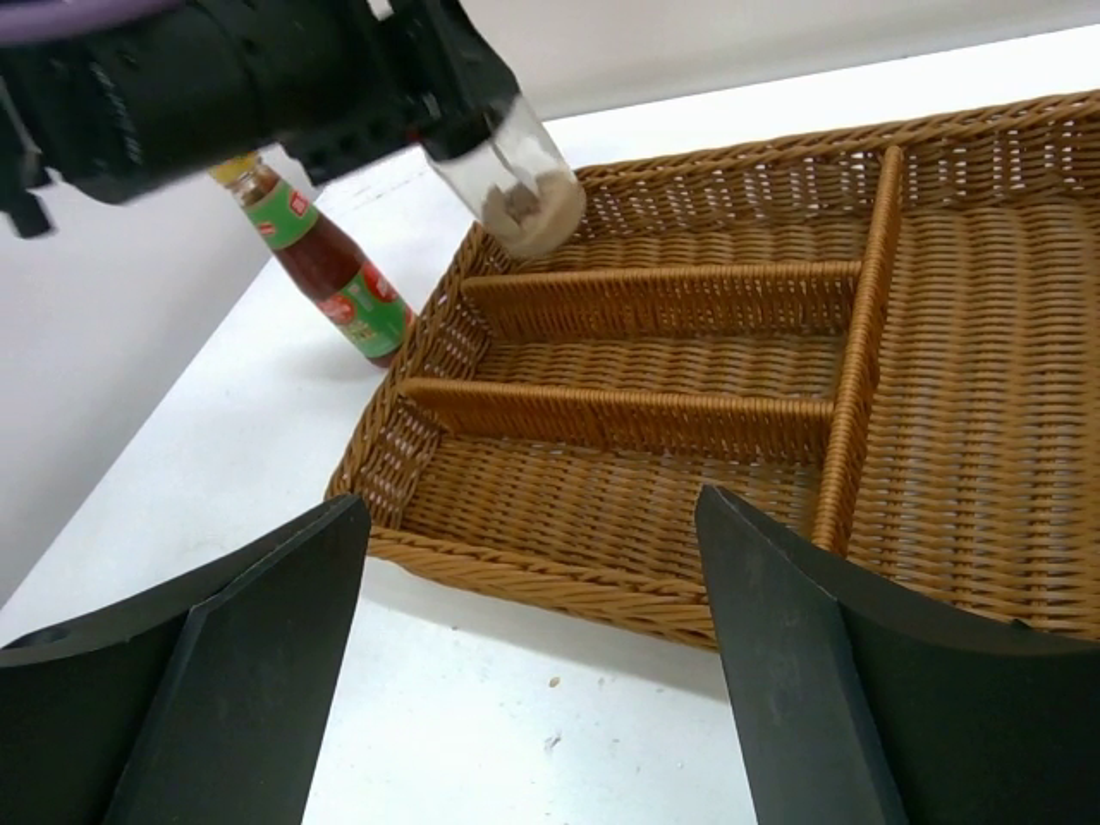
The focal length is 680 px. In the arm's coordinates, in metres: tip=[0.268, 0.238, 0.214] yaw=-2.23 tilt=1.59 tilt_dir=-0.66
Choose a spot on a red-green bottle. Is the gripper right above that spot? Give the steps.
Red-green bottle: pixel (315, 250)
Spot straight below the gripper: (737, 738)
Offset right in the picture ≈ -0.201 m
Offset up in the picture ≈ 0.302 m
Picture right, in the arm's axes = (cos(yaw), sin(yaw)) = (cos(-2.23), sin(-2.23)) = (-0.612, -0.790)
Picture up, in the arm's axes = (-sin(yaw), cos(yaw)) = (0.790, -0.612)
Move = offset right × picture right + offset up × picture up = -0.201 × (-0.612, -0.790) + 0.302 × (0.790, -0.612) = (0.362, -0.026) m
Target = tip + move = (0.268, 0.238) + (0.362, -0.026) = (0.630, 0.212) m
Distance to move = √(0.362² + (-0.026)²) = 0.363 m
Lined up (within 0.02 m)? 0.363 ≥ 0.02, so no
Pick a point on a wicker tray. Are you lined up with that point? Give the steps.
Wicker tray: pixel (712, 334)
Spot straight below the gripper: (737, 738)
Offset right in the picture ≈ 0.029 m (as if seen from straight overhead; perspective puts the point's pixel left of the landing spot)
Offset up in the picture ≈ 0.217 m
Picture right, in the arm's axes = (cos(yaw), sin(yaw)) = (cos(-2.23), sin(-2.23)) = (-0.612, -0.790)
Picture up, in the arm's axes = (-sin(yaw), cos(yaw)) = (0.790, -0.612)
Move = offset right × picture right + offset up × picture up = 0.029 × (-0.612, -0.790) + 0.217 × (0.790, -0.612) = (0.154, -0.156) m
Target = tip + move = (0.268, 0.238) + (0.154, -0.156) = (0.422, 0.082) m
Distance to move = √(0.154² + (-0.156)²) = 0.219 m
Lined up (within 0.02 m)? 0.219 ≥ 0.02, so no
